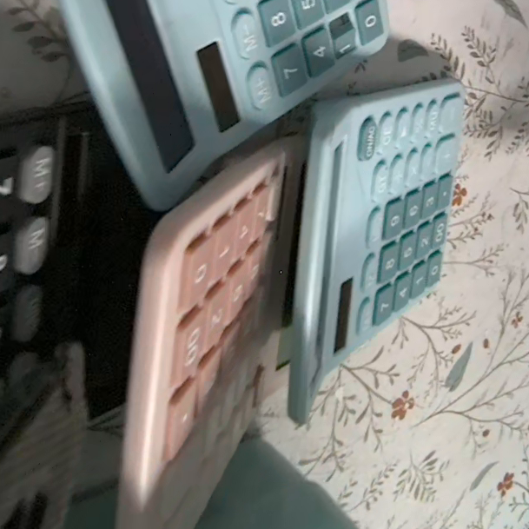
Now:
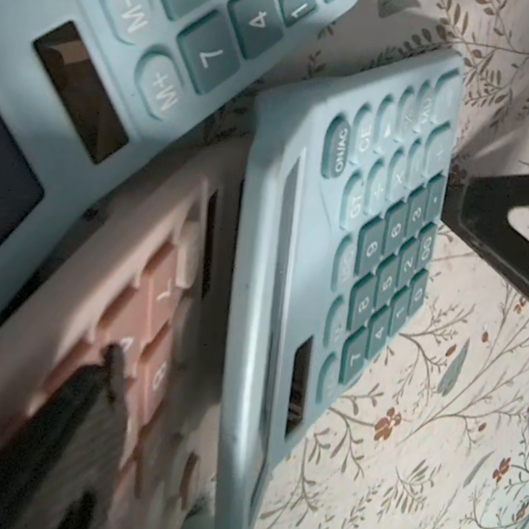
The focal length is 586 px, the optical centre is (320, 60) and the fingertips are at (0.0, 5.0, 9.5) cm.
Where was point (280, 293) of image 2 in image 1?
[330, 237]
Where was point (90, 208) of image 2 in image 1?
[217, 158]
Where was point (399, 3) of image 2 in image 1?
[412, 51]
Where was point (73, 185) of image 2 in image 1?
[209, 141]
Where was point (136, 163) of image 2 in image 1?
[243, 135]
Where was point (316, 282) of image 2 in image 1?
[354, 236]
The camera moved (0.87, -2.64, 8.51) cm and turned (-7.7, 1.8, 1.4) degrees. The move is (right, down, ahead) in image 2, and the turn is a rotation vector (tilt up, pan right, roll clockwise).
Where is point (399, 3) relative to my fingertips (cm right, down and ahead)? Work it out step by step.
In image 1: (412, 51)
Lens distortion: small, but non-square pixels can throw off triangulation
Estimated depth ≈ 22.4 cm
Right of the camera = (x - centre x) · depth / focal length = (399 - 320) · 22.4 / 586 = 3.0 cm
Down from the camera = (y - centre y) · depth / focal length = (3 - 60) · 22.4 / 586 = -2.2 cm
From the fingertips = (right, down, depth) - fingertips = (3.0, -2.2, 22.4) - (0.0, 5.0, 9.5) = (3.0, -7.2, 12.9) cm
Would closing now pinch that exact spot? no
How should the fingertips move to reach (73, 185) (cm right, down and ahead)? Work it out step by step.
In image 1: (209, 141)
Lens distortion: small
With the camera's turn undone = (209, 141) rotated by (7.7, -1.8, -1.4) degrees = (192, 65)
Shift in y = 65 - 185 = -120 px
Pixels from centre = 65 - 60 = 5 px
Depth = (focal length · move down - pixels from centre · move ahead) / shift = (586 · (-2.64) - 5 · 8.51) / (-120) = (-1547.04 - 42.55) / (-120) = -1589.59 / (-120) = 13.2 cm
Right of the camera ≈ -5.6 cm
Down from the camera ≈ 2.6 cm
From the fingertips = (right, down, depth) - fingertips = (-5.6, 2.6, 13.2) - (0.0, 5.0, 9.5) = (-5.6, -2.4, 3.7) cm
Would closing now pinch that exact spot? no
